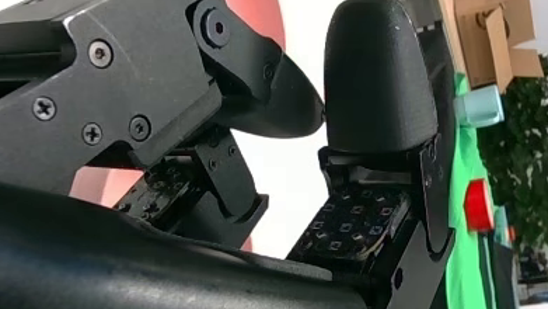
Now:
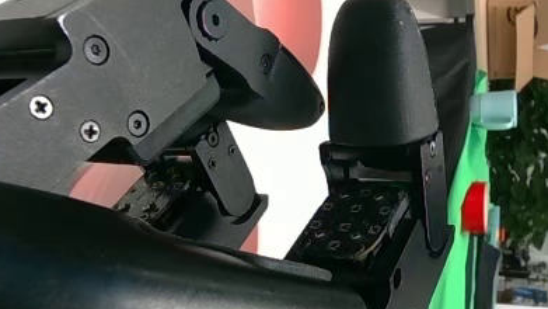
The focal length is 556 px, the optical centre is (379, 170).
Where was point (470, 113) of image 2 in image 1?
[455, 114]
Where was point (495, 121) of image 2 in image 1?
[481, 118]
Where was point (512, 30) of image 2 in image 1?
[484, 34]
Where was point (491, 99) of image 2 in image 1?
[473, 97]
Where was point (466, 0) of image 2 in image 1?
[432, 10]
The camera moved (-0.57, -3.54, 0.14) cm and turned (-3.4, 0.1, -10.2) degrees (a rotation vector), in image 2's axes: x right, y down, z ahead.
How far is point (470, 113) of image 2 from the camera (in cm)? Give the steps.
Same point in image 1: (455, 114)
Lens distortion: small
Without the rotation = (455, 114) rotated by (3.4, -0.1, 10.2) degrees = (466, 95)
Parallax in y = 95 - 113 = -18 px
Pixels from centre = 95 - 170 = -75 px
Depth = (focal length * move down - pixels from centre * move ahead) / parallax = (556 * (-3.54) - (-75) * 0.14) / (-18) = (-1968.24 - (-10.5)) / (-18) = -1957.74 / (-18) = 108.8 cm
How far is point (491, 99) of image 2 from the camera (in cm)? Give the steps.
Same point in image 1: (473, 97)
Lens distortion: small
Without the rotation = (473, 97) rotated by (3.4, -0.1, 10.2) degrees = (487, 81)
Parallax in y = 81 - 99 = -18 px
Pixels from centre = 81 - 170 = -89 px
Depth = (focal length * move down - pixels from centre * move ahead) / parallax = (556 * (-3.54) - (-89) * 0.14) / (-18) = (-1968.24 - (-12.46)) / (-18) = -1955.78 / (-18) = 108.7 cm
